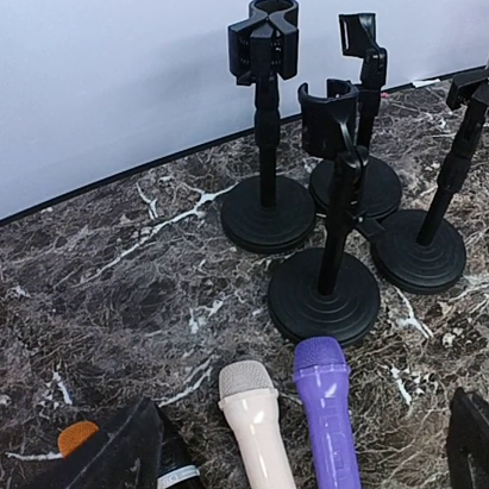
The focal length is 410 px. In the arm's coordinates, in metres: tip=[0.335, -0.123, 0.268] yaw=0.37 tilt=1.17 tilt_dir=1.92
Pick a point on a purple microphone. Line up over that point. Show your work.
Purple microphone: at (321, 370)
Where the gripper would land: (289, 487)
Gap right in the image ~ 0.024 m
Gap up in the image ~ 0.090 m
Image right, in the arm's axes = (cos(yaw), sin(yaw)) = (cos(0.37), sin(0.37)) = (0.932, 0.362)
Image up, in the arm's axes = (-sin(yaw), cos(yaw)) = (-0.362, 0.932)
Move = gap right * image right + gap up * image up = 0.024 * (0.932, 0.362) + 0.090 * (-0.362, 0.932) = (-0.010, 0.093) m
New position = tip + move = (0.335, -0.123) + (-0.010, 0.093) = (0.325, -0.030) m
Distance to move = sqrt((-0.010)**2 + 0.093**2) = 0.094 m
Lined up before moving (within 0.02 m)? 0.094 >= 0.02, so no
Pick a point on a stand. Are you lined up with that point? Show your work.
Stand: at (269, 209)
Where the gripper would land: (289, 487)
Gap right in the image ~ -0.024 m
Gap up in the image ~ 0.285 m
Image right, in the arm's axes = (cos(yaw), sin(yaw)) = (cos(0.37), sin(0.37)) = (0.932, 0.362)
Image up, in the arm's axes = (-sin(yaw), cos(yaw)) = (-0.362, 0.932)
Move = gap right * image right + gap up * image up = -0.024 * (0.932, 0.362) + 0.285 * (-0.362, 0.932) = (-0.126, 0.257) m
New position = tip + move = (0.335, -0.123) + (-0.126, 0.257) = (0.209, 0.134) m
Distance to move = sqrt((-0.126)**2 + 0.257**2) = 0.286 m
Lined up (within 0.02 m)? 0.286 >= 0.02, so no
